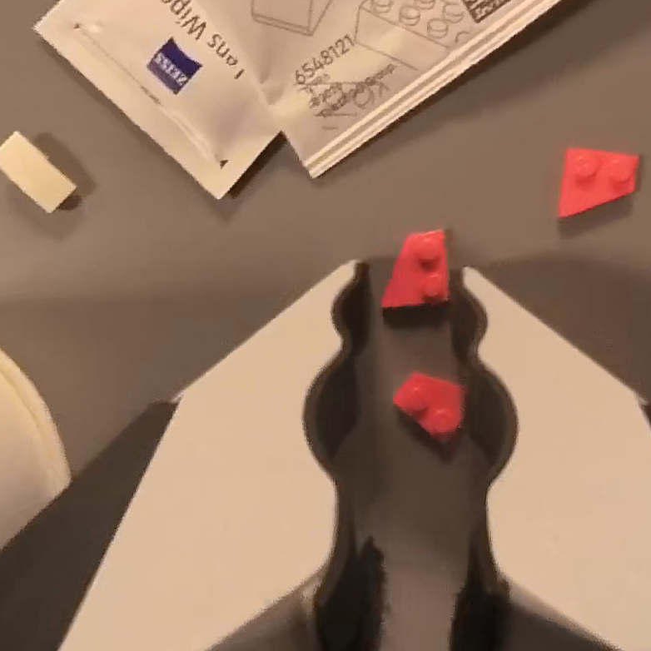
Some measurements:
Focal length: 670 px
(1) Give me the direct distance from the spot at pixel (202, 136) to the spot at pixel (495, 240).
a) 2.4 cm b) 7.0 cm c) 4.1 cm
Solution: b)
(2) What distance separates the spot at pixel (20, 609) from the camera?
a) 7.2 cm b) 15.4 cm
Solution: a)
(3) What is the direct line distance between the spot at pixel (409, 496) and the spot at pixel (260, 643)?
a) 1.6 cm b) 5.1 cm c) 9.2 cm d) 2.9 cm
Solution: c)
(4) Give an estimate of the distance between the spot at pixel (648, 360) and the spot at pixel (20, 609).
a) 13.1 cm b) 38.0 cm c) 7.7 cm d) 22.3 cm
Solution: a)
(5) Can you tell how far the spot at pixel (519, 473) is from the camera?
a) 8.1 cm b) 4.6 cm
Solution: a)
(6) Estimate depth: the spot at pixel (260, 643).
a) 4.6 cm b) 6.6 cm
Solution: b)
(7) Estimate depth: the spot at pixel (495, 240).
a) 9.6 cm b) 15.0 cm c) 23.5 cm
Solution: b)
